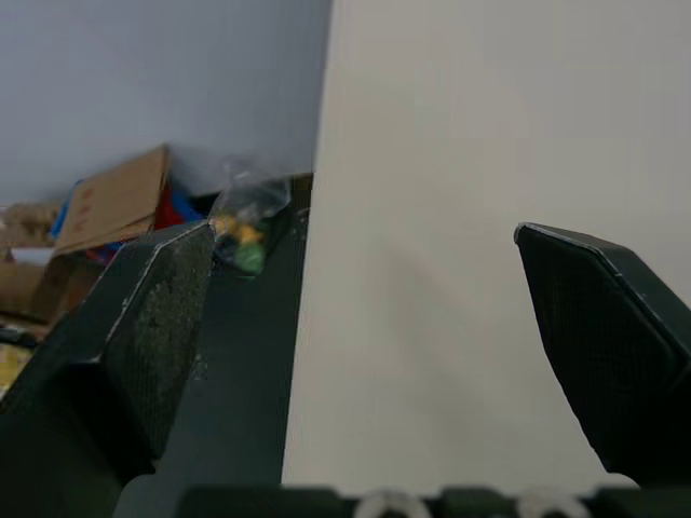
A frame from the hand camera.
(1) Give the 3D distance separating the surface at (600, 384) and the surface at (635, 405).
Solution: 7 millimeters
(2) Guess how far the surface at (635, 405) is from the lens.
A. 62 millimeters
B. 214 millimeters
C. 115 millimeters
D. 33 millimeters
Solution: A. 62 millimeters
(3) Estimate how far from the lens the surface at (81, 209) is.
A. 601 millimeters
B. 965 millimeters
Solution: B. 965 millimeters
